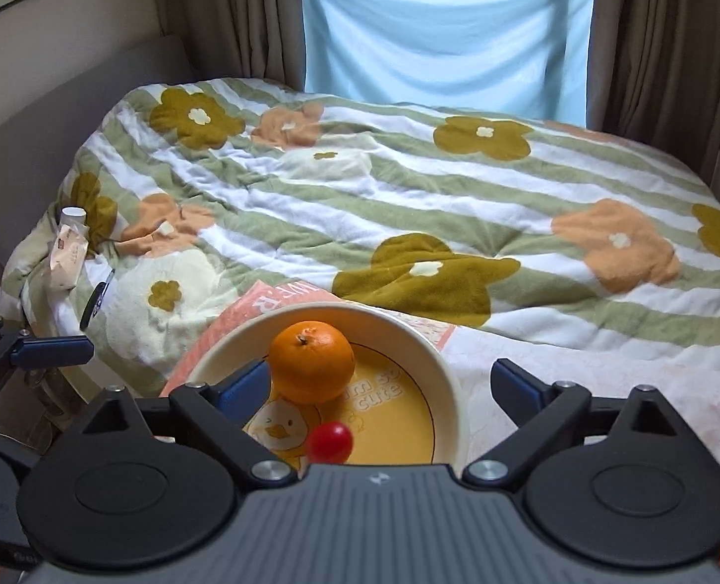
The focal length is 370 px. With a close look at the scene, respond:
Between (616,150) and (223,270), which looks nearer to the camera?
(223,270)

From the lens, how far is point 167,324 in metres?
0.579

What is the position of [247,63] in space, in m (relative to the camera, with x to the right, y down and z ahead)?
(-0.467, -0.913, 1.232)

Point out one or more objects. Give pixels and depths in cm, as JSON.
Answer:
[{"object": "orange", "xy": [310, 361], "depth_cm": 23.7}, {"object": "duck-print bowl", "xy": [455, 393], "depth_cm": 22.6}, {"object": "small packet", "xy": [69, 256], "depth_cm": 67.1}, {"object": "cherry tomato", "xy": [330, 442], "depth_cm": 20.2}]

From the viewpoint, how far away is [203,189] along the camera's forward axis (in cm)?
87.0

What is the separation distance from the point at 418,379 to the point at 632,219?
27.12 inches

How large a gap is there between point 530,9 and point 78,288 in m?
1.611

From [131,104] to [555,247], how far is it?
4.008ft

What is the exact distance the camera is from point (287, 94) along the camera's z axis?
48.51 inches

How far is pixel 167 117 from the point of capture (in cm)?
91.7

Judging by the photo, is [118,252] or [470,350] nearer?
[470,350]

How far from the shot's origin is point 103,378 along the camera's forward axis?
1.883 ft

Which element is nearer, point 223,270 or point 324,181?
point 223,270

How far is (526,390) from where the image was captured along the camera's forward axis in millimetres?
105

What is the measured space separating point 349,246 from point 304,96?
811 millimetres

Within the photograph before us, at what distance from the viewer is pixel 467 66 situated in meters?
1.158

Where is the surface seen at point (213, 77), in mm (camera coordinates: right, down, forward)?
(-634, -903, 1290)

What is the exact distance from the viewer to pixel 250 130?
1060mm
